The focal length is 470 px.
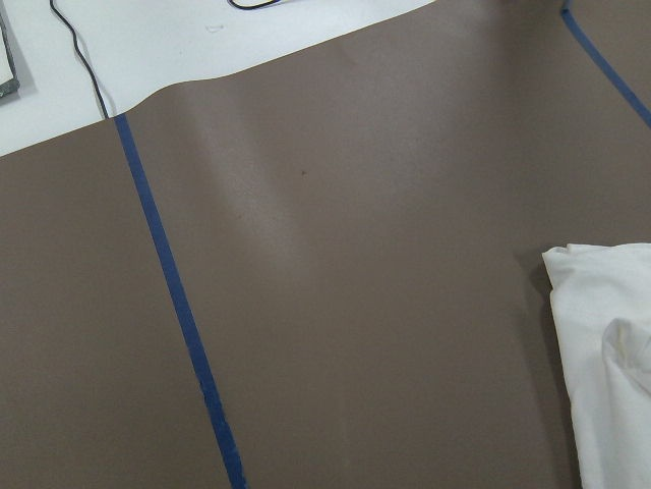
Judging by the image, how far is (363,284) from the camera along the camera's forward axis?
0.336 meters

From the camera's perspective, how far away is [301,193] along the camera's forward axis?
0.365m

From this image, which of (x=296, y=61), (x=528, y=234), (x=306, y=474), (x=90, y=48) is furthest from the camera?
(x=90, y=48)

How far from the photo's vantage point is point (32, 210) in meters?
0.364

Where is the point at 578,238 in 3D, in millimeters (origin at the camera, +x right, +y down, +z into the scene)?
(185, -6, 346)

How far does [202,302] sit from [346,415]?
0.125 m

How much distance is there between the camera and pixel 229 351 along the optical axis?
0.320 meters

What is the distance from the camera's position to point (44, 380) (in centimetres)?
31.6

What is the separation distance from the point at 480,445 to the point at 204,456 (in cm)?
17.2

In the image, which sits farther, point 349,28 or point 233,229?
point 349,28

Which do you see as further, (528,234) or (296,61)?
(296,61)

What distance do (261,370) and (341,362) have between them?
0.174ft

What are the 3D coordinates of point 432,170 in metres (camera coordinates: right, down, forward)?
(0.083, -0.060, 0.370)

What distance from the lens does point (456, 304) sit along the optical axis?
32.9 cm

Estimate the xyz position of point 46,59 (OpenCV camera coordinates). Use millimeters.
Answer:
(-331, -222, 557)

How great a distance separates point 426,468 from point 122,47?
1.812ft

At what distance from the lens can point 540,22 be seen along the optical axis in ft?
1.393

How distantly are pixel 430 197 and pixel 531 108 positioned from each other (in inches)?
4.76

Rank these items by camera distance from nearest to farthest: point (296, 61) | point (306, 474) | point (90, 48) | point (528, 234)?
point (306, 474)
point (528, 234)
point (296, 61)
point (90, 48)

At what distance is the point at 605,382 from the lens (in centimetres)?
30.5

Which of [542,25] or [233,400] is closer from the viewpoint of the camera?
[233,400]

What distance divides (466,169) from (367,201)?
8.2 cm

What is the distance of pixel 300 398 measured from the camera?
308 mm
